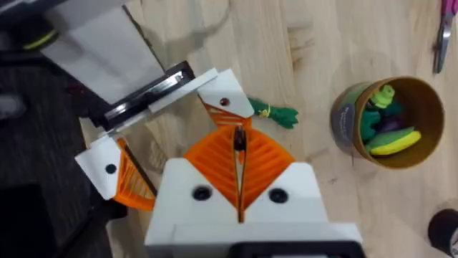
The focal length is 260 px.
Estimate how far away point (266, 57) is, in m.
0.443
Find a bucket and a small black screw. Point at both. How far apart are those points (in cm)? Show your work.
Bucket: pixel (416, 95), depth ≈ 41.4 cm
Small black screw: pixel (277, 193), depth ≈ 13.9 cm
Offset across the image ≈ 28.0 cm
Depth offset = 41.4 - 13.9 = 27.5 cm
Distance = √(offset across the image² + depth offset²) = √(28.0² + 27.5²) = 39.2 cm
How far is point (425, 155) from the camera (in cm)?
39.5
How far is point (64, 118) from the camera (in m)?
1.174
